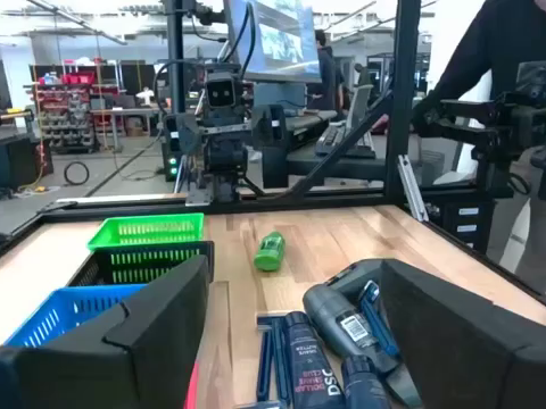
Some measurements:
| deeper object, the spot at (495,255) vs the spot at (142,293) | The spot at (495,255). |
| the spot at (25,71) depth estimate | 4140 mm. |
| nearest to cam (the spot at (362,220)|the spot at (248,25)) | The spot at (362,220). |
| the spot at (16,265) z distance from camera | 537 mm. |
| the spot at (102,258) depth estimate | 469 mm. |
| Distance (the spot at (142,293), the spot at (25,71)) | 5193 mm. |
